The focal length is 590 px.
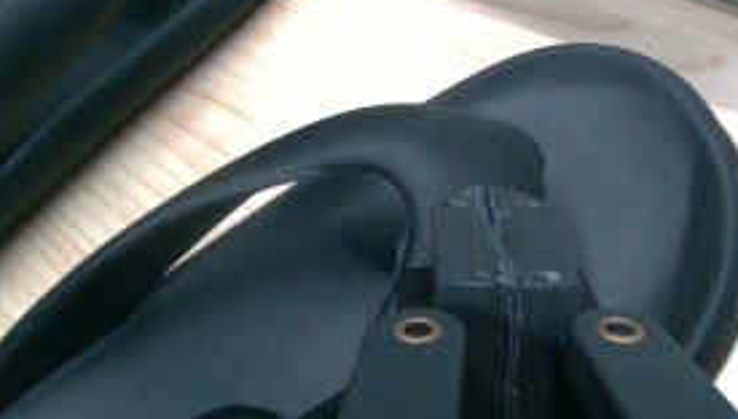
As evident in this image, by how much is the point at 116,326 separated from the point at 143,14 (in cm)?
11.1

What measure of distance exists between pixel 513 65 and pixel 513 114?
20mm

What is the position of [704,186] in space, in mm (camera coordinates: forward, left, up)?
(154, -94, 6)

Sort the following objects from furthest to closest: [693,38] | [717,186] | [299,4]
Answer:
1. [299,4]
2. [693,38]
3. [717,186]

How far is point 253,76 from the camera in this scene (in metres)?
0.226

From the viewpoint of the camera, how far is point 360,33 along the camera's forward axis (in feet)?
0.726

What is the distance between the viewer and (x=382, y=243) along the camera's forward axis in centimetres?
17.7

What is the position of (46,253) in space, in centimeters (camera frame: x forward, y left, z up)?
(21.6, 11.1, -1.5)

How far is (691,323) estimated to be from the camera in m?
0.132

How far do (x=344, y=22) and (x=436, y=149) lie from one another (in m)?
0.086

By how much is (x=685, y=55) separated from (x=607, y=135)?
4.6 cm

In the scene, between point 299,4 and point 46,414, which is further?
point 299,4

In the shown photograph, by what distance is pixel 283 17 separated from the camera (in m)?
0.235

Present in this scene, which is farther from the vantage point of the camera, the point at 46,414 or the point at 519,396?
the point at 46,414

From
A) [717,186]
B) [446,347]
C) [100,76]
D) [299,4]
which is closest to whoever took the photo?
[446,347]

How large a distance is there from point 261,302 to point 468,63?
0.106m

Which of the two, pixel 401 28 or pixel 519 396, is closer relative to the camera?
pixel 519 396

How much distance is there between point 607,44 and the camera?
0.191 metres

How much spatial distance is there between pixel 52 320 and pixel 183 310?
3.9cm

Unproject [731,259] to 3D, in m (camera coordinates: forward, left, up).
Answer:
(0.140, -0.093, -0.013)

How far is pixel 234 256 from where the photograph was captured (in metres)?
0.195

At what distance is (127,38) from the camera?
216 millimetres

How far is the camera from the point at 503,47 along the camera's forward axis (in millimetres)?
202
